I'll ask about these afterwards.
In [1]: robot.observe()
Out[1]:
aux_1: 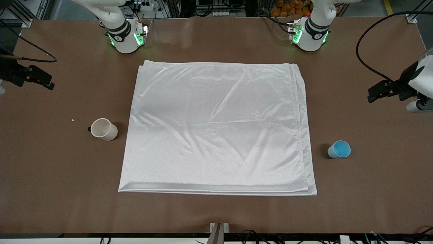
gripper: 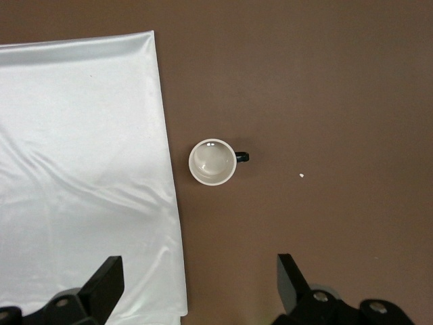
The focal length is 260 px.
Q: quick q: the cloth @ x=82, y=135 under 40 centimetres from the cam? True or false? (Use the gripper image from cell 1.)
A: False.
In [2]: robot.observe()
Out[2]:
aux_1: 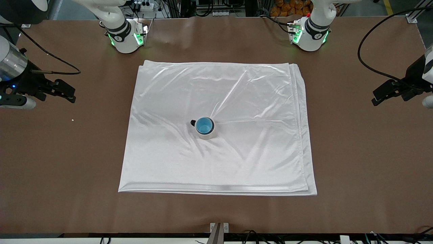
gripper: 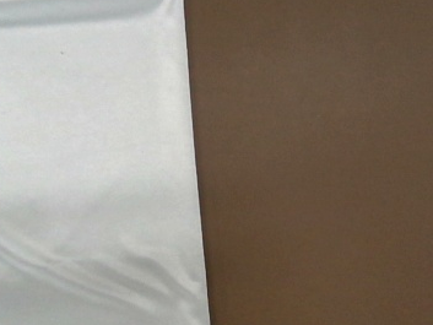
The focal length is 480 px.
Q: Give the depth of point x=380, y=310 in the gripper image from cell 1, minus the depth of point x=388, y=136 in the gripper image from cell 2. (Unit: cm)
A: -48.4 centimetres.
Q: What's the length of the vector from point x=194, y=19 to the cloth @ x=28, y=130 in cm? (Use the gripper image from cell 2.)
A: 24.1 centimetres.
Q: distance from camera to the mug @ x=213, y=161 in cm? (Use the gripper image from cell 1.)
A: 60.7 centimetres.
